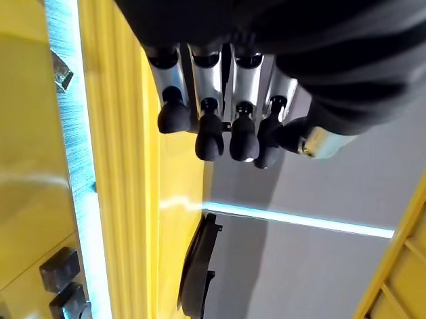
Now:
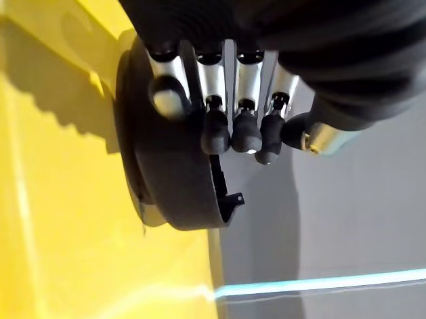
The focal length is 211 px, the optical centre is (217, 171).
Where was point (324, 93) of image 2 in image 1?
on the gripper
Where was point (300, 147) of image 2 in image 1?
on the gripper
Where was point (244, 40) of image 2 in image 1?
on the gripper
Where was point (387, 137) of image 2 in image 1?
hidden
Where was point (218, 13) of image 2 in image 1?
on the gripper
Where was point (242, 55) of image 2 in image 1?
on the gripper
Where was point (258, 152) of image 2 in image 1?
on the gripper
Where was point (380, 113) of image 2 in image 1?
on the gripper
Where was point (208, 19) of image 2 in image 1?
on the gripper
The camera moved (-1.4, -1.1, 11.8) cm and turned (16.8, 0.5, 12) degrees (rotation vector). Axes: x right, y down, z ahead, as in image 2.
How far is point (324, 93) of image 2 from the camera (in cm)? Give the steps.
In image 1: it moves with the camera, so can't triangulate
Depth by eye ≈ 6.2 cm
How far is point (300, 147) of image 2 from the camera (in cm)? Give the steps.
In image 1: it moves with the camera, so can't triangulate
Depth by eye ≈ 11.1 cm
